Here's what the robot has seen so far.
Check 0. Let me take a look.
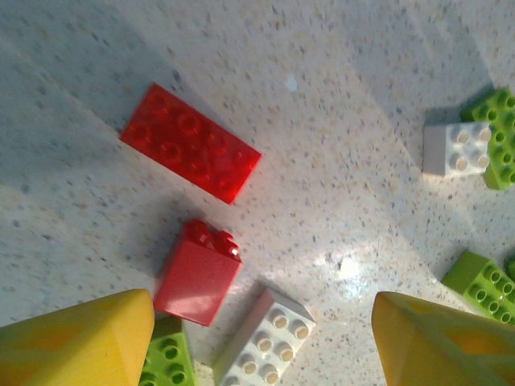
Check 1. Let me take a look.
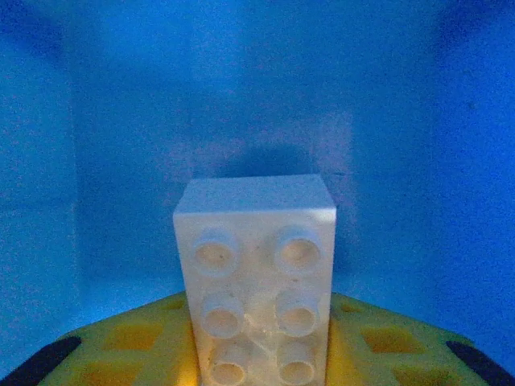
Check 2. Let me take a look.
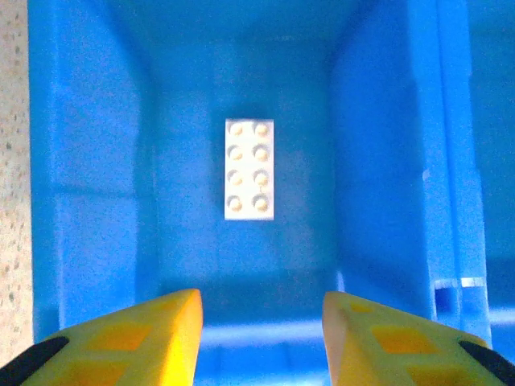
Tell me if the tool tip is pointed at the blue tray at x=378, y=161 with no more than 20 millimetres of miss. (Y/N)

N

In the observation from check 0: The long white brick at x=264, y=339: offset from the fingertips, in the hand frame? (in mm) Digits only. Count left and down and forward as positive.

(-2, 81, 52)

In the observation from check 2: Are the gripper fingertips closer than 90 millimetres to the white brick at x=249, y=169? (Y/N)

N

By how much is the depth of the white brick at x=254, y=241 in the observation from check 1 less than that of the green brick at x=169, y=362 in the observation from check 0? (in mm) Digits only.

106

